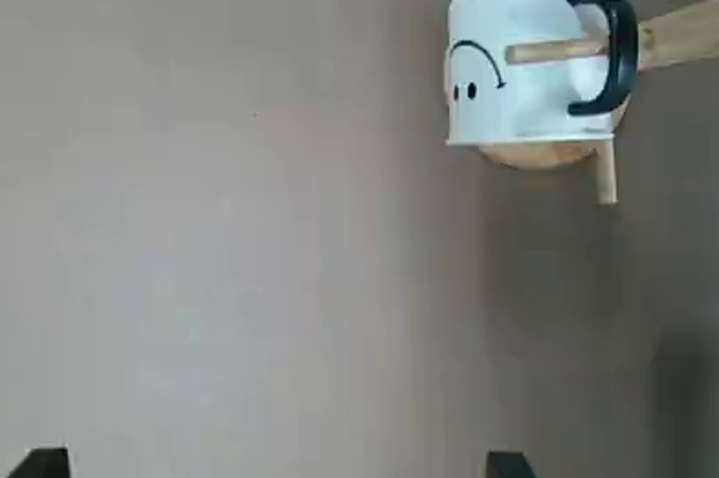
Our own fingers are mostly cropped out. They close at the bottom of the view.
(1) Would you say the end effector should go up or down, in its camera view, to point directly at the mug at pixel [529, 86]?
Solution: Up
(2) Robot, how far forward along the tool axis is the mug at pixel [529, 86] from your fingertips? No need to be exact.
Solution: About 203 millimeters
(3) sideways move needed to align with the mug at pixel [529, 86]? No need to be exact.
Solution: 106 millimeters right
